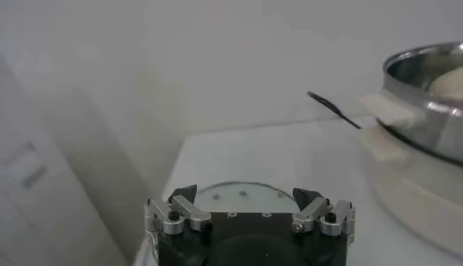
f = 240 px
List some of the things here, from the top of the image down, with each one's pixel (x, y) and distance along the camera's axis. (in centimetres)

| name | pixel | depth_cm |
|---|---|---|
| metal steamer pot | [437, 129] | 27.6 |
| white electric cooking pot | [415, 159] | 31.0 |

